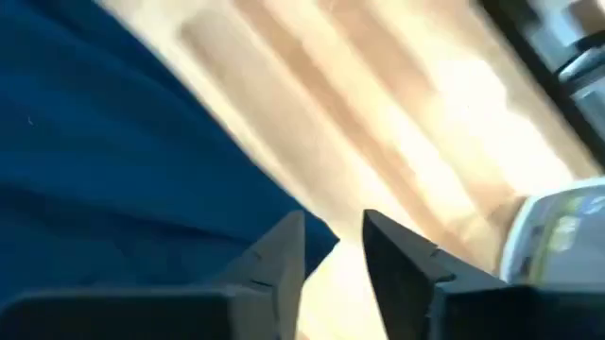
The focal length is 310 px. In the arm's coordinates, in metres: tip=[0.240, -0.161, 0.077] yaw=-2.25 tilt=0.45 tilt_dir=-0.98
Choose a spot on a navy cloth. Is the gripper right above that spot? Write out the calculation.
Navy cloth: pixel (139, 201)
Where the gripper would land: (304, 209)
Error right in the image ≈ -0.095 m
Error up in the image ≈ 0.006 m
Image right, in the arm's axes = (cos(yaw), sin(yaw)) = (cos(-2.25), sin(-2.25)) = (-0.628, -0.778)
Image up, in the arm's axes = (-sin(yaw), cos(yaw)) = (0.778, -0.628)
Move = error right × image right + error up × image up = -0.095 × (-0.628, -0.778) + 0.006 × (0.778, -0.628) = (0.064, 0.070) m
Goal = tip + move = (0.240, -0.161) + (0.064, 0.070) = (0.304, -0.091) m
Distance to move = √(0.064² + 0.070²) = 0.095 m
Lined up (within 0.02 m)? 0.095 ≥ 0.02, so no
